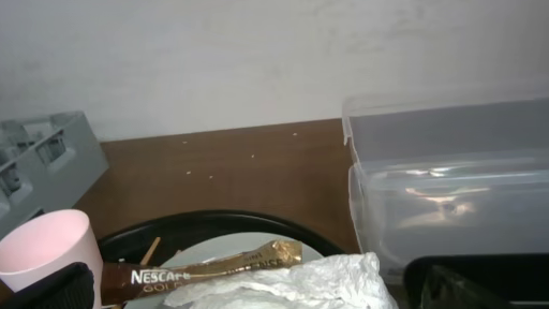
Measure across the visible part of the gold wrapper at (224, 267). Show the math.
Actual size ≈ 17.1 cm
Edges: (102, 284), (300, 258)
Size in the image = sqrt((300 - 102)^2 + (284 - 258)^2) = 200 px
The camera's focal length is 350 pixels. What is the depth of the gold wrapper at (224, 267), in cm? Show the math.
Distance from the camera = focal length * actual size / size in the image = 350 * 17.1 / 200 = 29.9 cm
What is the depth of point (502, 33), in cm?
51.0
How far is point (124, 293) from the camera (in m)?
0.292
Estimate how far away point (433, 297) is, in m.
0.089
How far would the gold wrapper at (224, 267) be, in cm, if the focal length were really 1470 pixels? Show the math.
Distance from the camera = focal length * actual size / size in the image = 1470 * 17.1 / 200 = 125.7 cm
